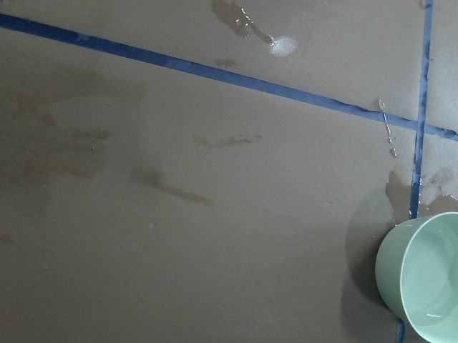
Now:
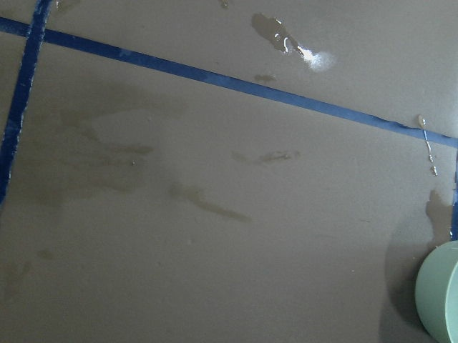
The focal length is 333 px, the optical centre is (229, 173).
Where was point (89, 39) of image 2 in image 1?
[45, 24]
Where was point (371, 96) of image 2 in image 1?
[331, 80]
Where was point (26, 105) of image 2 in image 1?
out of view
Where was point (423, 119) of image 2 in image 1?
[383, 103]
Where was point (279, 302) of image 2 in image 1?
[243, 281]
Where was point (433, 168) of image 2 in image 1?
[392, 150]
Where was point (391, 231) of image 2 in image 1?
[351, 211]
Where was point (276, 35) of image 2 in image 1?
[237, 20]
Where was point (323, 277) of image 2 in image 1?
[286, 256]
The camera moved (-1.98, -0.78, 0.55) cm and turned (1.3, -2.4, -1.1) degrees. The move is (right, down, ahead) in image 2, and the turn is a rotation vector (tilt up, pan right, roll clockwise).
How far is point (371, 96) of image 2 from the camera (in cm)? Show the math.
Match in image 1: (331, 80)
Lens distortion: small
Without the rotation = (331, 80) rotated by (-1.3, 2.4, 1.1) degrees = (348, 89)
Parallax in x = 348 - 371 = -23 px
Pixels from centre = 348 - 229 = 119 px
Depth = (focal length * move right - pixels from centre * move ahead) / parallax = (333 * (-1.98) - 119 * 0.55) / (-23) = (-659.34 - 65.45) / (-23) = -724.79 / (-23) = 31.5 cm
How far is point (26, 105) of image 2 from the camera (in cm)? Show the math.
Match in image 1: out of view, so can't triangulate
Depth ~ 23.3 cm
